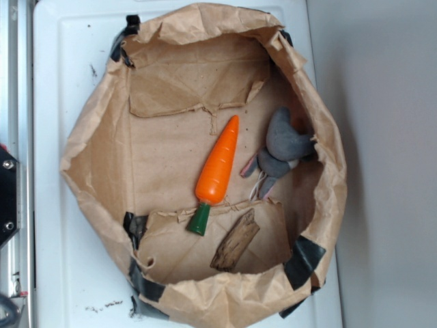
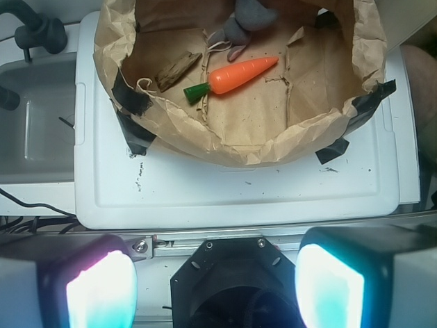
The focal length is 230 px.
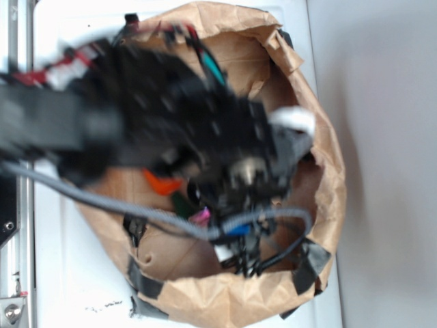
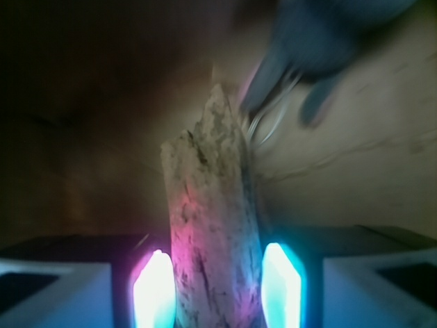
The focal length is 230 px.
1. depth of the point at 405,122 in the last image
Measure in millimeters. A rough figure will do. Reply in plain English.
That's 111mm.
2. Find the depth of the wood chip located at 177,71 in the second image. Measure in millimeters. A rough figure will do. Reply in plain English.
282mm, roughly.
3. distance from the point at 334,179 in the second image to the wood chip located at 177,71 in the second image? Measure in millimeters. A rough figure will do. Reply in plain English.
Best guess: 239mm.
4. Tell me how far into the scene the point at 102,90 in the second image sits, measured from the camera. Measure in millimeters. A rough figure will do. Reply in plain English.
I'd say 294mm.
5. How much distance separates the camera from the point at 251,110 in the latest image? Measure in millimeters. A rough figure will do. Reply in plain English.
About 122mm from the camera.
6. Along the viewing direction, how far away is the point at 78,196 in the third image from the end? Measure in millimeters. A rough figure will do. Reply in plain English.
Around 280mm.
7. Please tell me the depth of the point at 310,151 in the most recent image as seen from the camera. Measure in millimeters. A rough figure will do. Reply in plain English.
120mm or so.
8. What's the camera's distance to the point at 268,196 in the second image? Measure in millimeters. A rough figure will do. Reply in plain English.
It's about 285mm away.
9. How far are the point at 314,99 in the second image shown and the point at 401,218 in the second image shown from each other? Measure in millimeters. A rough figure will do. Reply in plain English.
Looks like 192mm.
